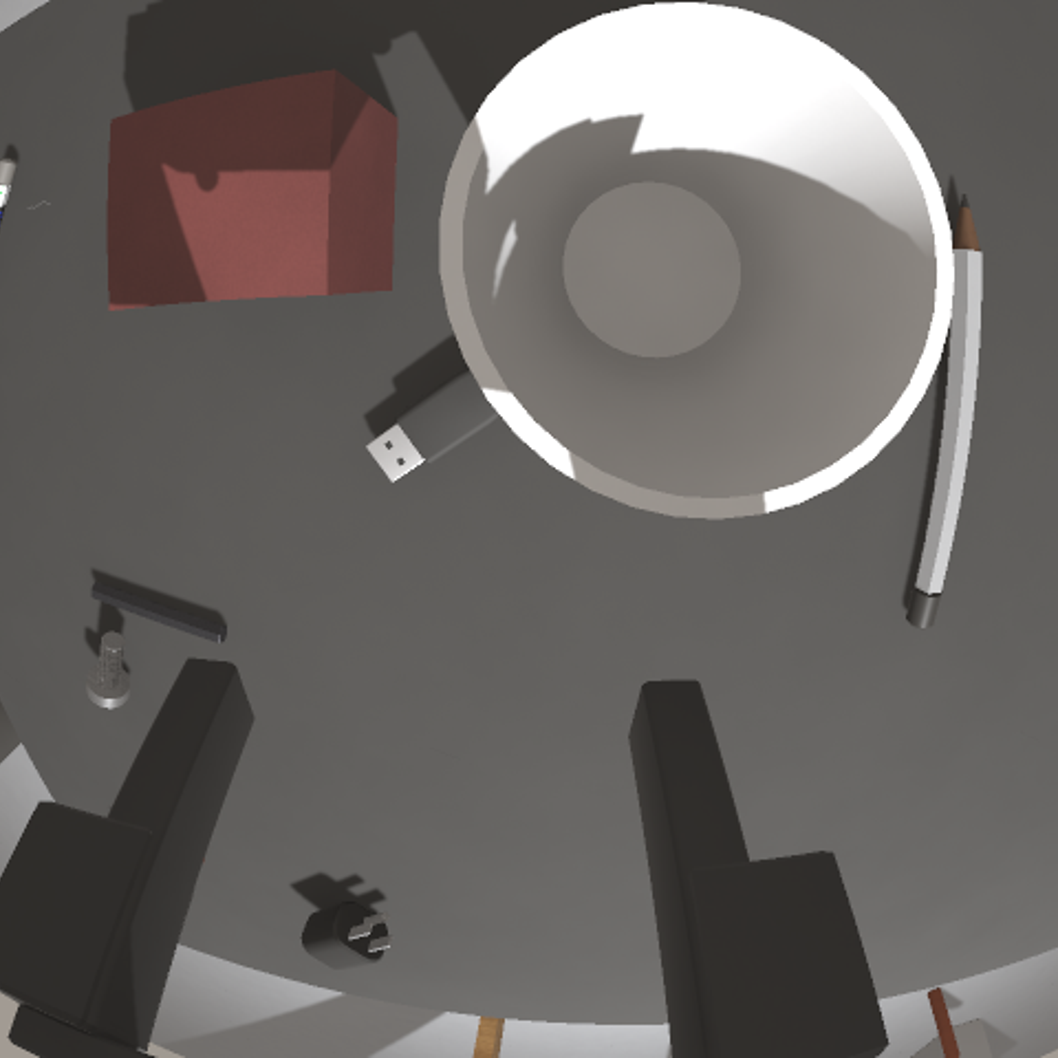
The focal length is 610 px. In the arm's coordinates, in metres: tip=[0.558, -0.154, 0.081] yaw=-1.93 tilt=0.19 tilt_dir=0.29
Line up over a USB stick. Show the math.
USB stick: at (435, 426)
Where the gripper would land: (497, 525)
Offset right in the image ≈ -0.015 m
Offset up in the image ≈ 0.029 m
Image right, in the arm's axes = (cos(yaw), sin(yaw)) = (cos(-1.93), sin(-1.93)) = (-0.352, -0.936)
Image up, in the arm's axes = (-sin(yaw), cos(yaw)) = (0.936, -0.352)
Move = offset right * image right + offset up * image up = -0.015 * (-0.352, -0.936) + 0.029 * (0.936, -0.352) = (0.032, 0.004) m
Goal = tip + move = (0.558, -0.154) + (0.032, 0.004) = (0.590, -0.150) m
Length of the move = sqrt(0.032^2 + 0.004^2) = 0.032 m
Lined up before the move (within 0.02 m)? 0.032 >= 0.02, so no
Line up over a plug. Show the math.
Plug: at (344, 935)
Where the gripper would land: (497, 525)
Offset right in the image ≈ -0.064 m
Offset up in the image ≈ -0.205 m
Image right, in the arm's axes = (cos(yaw), sin(yaw)) = (cos(-1.93), sin(-1.93)) = (-0.352, -0.936)
Image up, in the arm's axes = (-sin(yaw), cos(yaw)) = (0.936, -0.352)
Move = offset right * image right + offset up * image up = -0.064 * (-0.352, -0.936) + (-0.205) * (0.936, -0.352) = (-0.169, 0.132) m
Goal = tip + move = (0.558, -0.154) + (-0.169, 0.132) = (0.389, -0.022) m
Length of the move = sqrt((-0.169)^2 + 0.132^2) = 0.214 m
Lined up before the move (within 0.02 m)? 0.214 >= 0.02, so no
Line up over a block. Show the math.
Block: at (252, 195)
Where the gripper would land: (497, 525)
Offset right in the image ≈ -0.046 m
Offset up in the image ≈ 0.084 m
Image right, in the arm's axes = (cos(yaw), sin(yaw)) = (cos(-1.93), sin(-1.93)) = (-0.352, -0.936)
Image up, in the arm's axes = (-sin(yaw), cos(yaw)) = (0.936, -0.352)
Move = offset right * image right + offset up * image up = -0.046 * (-0.352, -0.936) + 0.084 * (0.936, -0.352) = (0.095, 0.013) m
Goal = tip + move = (0.558, -0.154) + (0.095, 0.013) = (0.653, -0.141) m
Length of the move = sqrt(0.095^2 + 0.013^2) = 0.096 m
Lined up before the move (within 0.02 m)? 0.096 >= 0.02, so no
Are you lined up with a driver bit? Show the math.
Driver bit: at (159, 613)
Where the gripper would land: (497, 525)
Offset right in the image ≈ -0.119 m
Offset up in the image ≈ -0.041 m
Image right, in the arm's axes = (cos(yaw), sin(yaw)) = (cos(-1.93), sin(-1.93)) = (-0.352, -0.936)
Image up, in the arm's axes = (-sin(yaw), cos(yaw)) = (0.936, -0.352)
Move = offset right * image right + offset up * image up = -0.119 * (-0.352, -0.936) + (-0.041) * (0.936, -0.352) = (0.004, 0.126) m
Goal = tip + move = (0.558, -0.154) + (0.004, 0.126) = (0.562, -0.028) m
Length of the move = sqrt(0.004^2 + 0.126^2) = 0.126 m
Lined up (within 0.02 m)? 0.126 >= 0.02, so no
